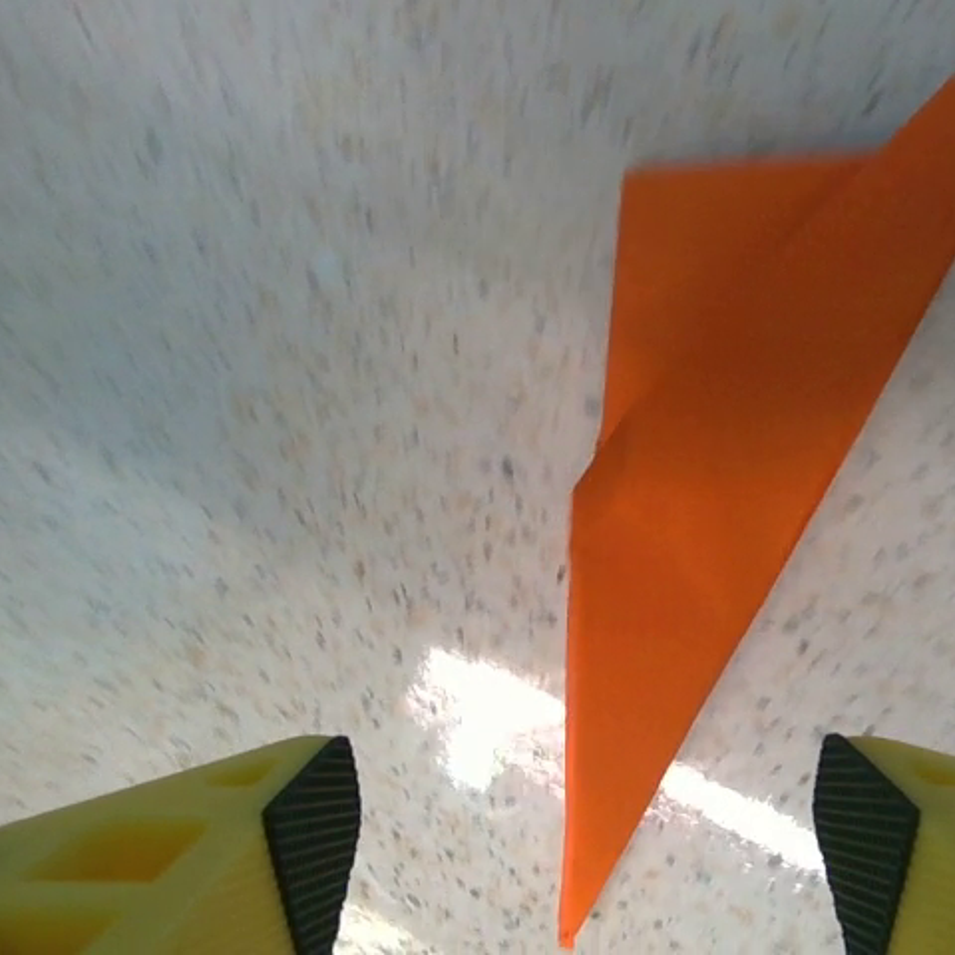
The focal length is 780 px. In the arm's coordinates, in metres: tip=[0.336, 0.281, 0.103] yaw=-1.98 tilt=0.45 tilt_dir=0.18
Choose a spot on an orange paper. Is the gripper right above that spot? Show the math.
Orange paper: pixel (778, 283)
Spot straight below the gripper: (686, 604)
Error right in the image: about 0.020 m
Error up in the image: about 0.070 m
Image right, in the arm's axes = (cos(yaw), sin(yaw)) = (cos(-1.98), sin(-1.98)) = (-0.398, -0.917)
Image up, in the arm's axes = (-sin(yaw), cos(yaw)) = (0.917, -0.398)
Move = error right * image right + error up * image up = 0.020 * (-0.398, -0.917) + 0.070 * (0.917, -0.398) = (0.056, -0.046) m
New position = tip + move = (0.336, 0.281) + (0.056, -0.046) = (0.392, 0.235) m
Distance to move = sqrt(0.056^2 + (-0.046)^2) = 0.072 m
Lined up (within 0.02 m)? 0.072 >= 0.02, so no
